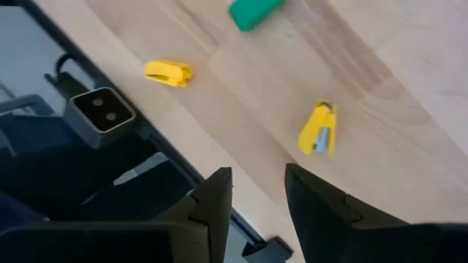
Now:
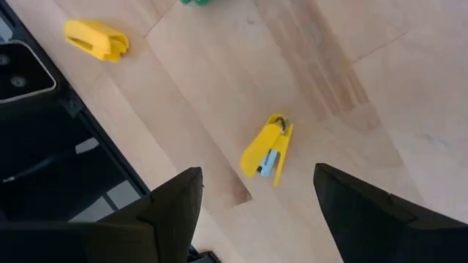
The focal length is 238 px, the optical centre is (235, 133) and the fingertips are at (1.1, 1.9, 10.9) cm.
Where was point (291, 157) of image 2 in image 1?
[339, 130]
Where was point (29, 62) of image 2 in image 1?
[113, 102]
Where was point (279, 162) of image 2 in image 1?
[331, 136]
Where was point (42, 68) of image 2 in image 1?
[123, 104]
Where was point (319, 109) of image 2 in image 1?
[354, 89]
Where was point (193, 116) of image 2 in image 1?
[249, 116]
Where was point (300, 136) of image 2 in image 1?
[343, 114]
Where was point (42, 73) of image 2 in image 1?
[123, 108]
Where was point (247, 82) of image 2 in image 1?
[292, 81]
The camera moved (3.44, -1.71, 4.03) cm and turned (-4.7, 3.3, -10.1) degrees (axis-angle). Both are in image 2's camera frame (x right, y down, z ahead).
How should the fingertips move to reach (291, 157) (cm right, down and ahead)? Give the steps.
In image 1: (339, 130)
Lens distortion: small
Without the rotation = (339, 130) rotated by (4.7, -3.3, 10.1) degrees = (324, 128)
Shift in x = 324 - 291 = 33 px
Pixels from centre = 324 - 235 = 89 px
Depth = (focal length × move right - pixels from centre × move ahead) / shift = (238 × 3.44 - 89 × 4.03) / 33 = (818.72 - 358.67) / 33 = 460.05 / 33 = 13.9 cm
Right of the camera = (x - centre x) × depth / focal length = (291 - 235) × 13.9 / 238 = 3.3 cm
Down from the camera = (y - centre y) × depth / focal length = (157 - 133) × 13.9 / 238 = 1.4 cm
From the fingertips = (right, down, depth) - fingertips = (3.3, 1.4, 13.9) - (1.1, 1.9, 10.9) = (2.2, -0.5, 3.0) cm
Between the fingers? no
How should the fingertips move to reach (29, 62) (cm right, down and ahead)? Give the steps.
In image 1: (113, 102)
Lens distortion: small
Without the rotation = (113, 102) rotated by (4.7, -3.3, 10.1) degrees = (102, 57)
Shift in x = 102 - 29 = 73 px
Pixels from centre = 102 - 235 = -133 px
Depth = (focal length × move right - pixels from centre × move ahead) / shift = (238 × 3.44 - (-133) × 4.03) / 73 = (818.72 - (-535.99)) / 73 = 1354.71 / 73 = 18.6 cm
Right of the camera ≈ -16.3 cm
Down from the camera ≈ -5.6 cm
From the fingertips = (right, down, depth) - fingertips = (-16.3, -5.6, 18.6) - (1.1, 1.9, 10.9) = (-17.4, -7.5, 7.7) cm
Between the fingers? no
